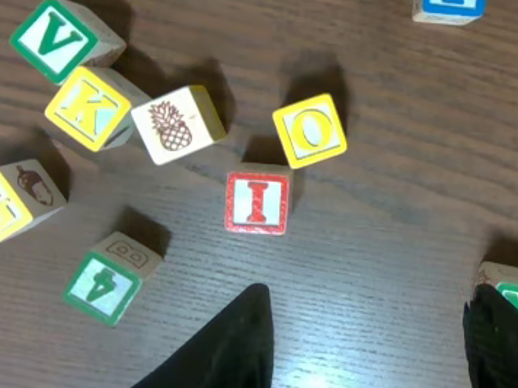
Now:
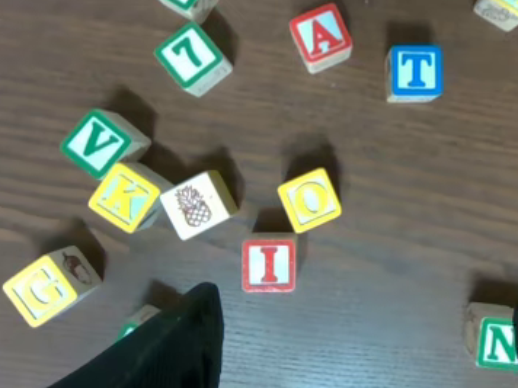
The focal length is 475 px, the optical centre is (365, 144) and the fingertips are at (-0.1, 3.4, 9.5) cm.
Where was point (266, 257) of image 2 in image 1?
[254, 193]
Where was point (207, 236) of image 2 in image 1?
[188, 161]
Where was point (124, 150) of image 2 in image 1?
[88, 51]
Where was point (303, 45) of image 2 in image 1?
out of view
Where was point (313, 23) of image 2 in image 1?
out of view
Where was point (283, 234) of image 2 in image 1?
[276, 168]
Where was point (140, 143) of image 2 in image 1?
[110, 44]
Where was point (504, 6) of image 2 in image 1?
out of view
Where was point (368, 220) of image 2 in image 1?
[377, 159]
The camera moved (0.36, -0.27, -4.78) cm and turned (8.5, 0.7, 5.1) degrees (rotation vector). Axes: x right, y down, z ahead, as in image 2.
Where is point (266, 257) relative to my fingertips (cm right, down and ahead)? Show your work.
In image 1: (254, 193)
Lens distortion: small
With the camera's turn undone = (254, 193) rotated by (-8.5, -0.7, -5.1) degrees = (253, 276)
Disparity in y = 276 - 257 = 19 px
Pixels from centre = 276 - 144 = 132 px
Depth = (focal length * move down - pixels from centre * move ahead) / disparity = (475 * (-0.27) - 132 * (-4.78)) / 19 = (-128.25 - (-630.96)) / 19 = 502.71 / 19 = 26.5 cm
Right of the camera = (x - centre x) * depth / focal length = (266 - 365) * 26.5 / 475 = -5.5 cm
Down from the camera = (y - centre y) * depth / focal length = (257 - 144) * 26.5 / 475 = 6.3 cm
From the fingertips = (right, down, depth) - fingertips = (-5.5, 6.3, 26.5) - (-0.1, 3.4, 9.5) = (-5.4, 2.9, 17.0) cm
Between the fingers? no
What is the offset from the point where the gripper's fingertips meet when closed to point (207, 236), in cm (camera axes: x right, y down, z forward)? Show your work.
In image 1: (188, 161)
Lens distortion: small
With the camera's turn undone = (188, 161) rotated by (-8.5, -0.7, -5.1) degrees = (183, 249)
Disparity in x = 183 - 207 = -24 px
Pixels from centre = 183 - 365 = -182 px
Depth = (focal length * move right - pixels from centre * move ahead) / disparity = (475 * 0.36 - (-182) * (-4.78)) / (-24) = (171 - 869.96) / (-24) = -698.96 / (-24) = 29.1 cm
Right of the camera = (x - centre x) * depth / focal length = (207 - 365) * 29.1 / 475 = -9.7 cm
Down from the camera = (y - centre y) * depth / focal length = (236 - 144) * 29.1 / 475 = 5.6 cm
From the fingertips = (right, down, depth) - fingertips = (-9.7, 5.6, 29.1) - (-0.1, 3.4, 9.5) = (-9.6, 2.2, 19.6) cm
Between the fingers? no
